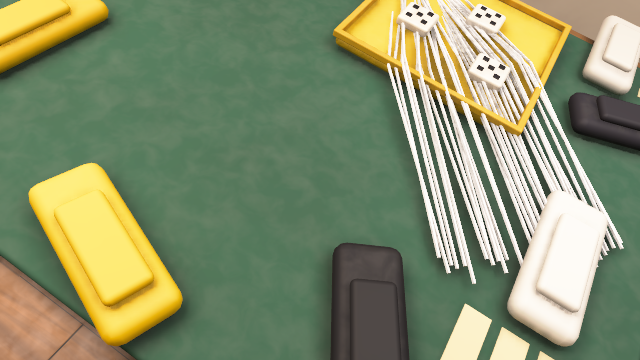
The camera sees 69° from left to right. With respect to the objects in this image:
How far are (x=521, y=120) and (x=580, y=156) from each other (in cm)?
18.5

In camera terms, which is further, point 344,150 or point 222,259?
point 344,150

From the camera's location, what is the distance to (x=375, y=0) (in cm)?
126.5

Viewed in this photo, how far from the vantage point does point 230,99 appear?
1.035m

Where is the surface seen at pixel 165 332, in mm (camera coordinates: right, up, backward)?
(-247, -244, -742)

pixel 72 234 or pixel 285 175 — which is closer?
pixel 72 234

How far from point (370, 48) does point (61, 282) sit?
82.0cm

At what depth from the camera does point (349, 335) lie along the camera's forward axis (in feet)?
2.422

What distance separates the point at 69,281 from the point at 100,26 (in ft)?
2.073

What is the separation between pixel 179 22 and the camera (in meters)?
1.145

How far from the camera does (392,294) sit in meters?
0.768

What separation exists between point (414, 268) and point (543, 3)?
1.867 m

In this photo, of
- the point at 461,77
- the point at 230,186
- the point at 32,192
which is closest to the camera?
the point at 32,192

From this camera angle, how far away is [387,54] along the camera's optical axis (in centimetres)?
112.9

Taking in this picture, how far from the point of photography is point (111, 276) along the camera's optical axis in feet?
2.320

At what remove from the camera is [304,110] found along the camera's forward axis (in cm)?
105.4

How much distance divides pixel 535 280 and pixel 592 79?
709 mm

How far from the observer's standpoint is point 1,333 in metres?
0.726

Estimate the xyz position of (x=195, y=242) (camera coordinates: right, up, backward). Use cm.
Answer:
(-22.4, -11.2, -83.5)

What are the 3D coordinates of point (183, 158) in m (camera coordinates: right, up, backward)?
(-0.273, 0.043, -0.929)

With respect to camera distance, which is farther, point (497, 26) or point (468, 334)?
point (497, 26)

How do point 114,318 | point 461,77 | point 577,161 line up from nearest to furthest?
point 114,318 < point 577,161 < point 461,77

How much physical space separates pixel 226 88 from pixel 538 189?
0.722 meters
